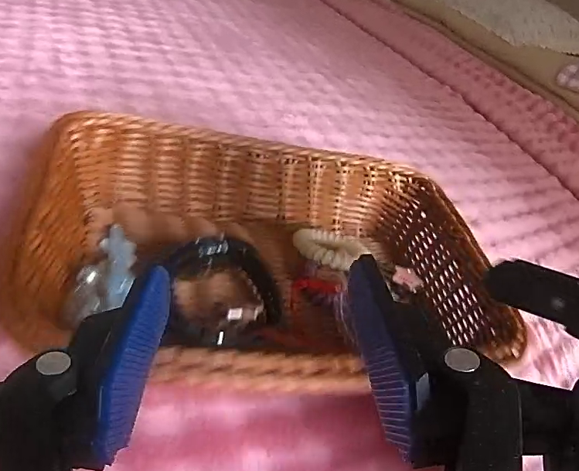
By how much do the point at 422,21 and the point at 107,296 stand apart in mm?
1214

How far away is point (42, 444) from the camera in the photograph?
0.197 feet

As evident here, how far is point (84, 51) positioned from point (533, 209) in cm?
58.8

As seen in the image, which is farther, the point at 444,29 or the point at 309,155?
the point at 444,29

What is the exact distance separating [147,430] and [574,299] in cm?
19.7

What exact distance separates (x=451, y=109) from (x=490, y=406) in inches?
30.63

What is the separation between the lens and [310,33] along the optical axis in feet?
2.81

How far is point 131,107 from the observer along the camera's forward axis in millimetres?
423

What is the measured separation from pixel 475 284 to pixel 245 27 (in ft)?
2.02

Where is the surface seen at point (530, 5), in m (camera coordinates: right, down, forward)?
(0.668, -0.586, 1.059)

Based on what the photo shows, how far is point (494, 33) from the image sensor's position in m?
1.00

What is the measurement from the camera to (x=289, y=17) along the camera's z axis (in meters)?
0.90

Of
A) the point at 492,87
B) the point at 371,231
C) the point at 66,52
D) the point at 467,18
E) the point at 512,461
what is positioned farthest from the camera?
the point at 467,18

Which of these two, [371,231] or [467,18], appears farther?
[467,18]

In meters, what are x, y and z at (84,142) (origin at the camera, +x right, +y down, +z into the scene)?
(-0.133, -0.057, 0.286)

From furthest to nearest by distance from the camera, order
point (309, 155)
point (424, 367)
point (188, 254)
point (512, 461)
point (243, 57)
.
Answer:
point (243, 57) > point (309, 155) > point (188, 254) > point (424, 367) > point (512, 461)

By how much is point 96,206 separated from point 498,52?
1.00 m

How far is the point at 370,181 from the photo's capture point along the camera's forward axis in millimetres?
370

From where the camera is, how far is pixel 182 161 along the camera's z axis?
1.044ft

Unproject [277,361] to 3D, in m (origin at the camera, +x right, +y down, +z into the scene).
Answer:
(-0.005, 0.054, 0.199)

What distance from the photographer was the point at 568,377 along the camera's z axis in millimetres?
333

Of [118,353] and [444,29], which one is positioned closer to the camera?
[118,353]

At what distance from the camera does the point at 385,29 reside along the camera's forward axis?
105.3cm
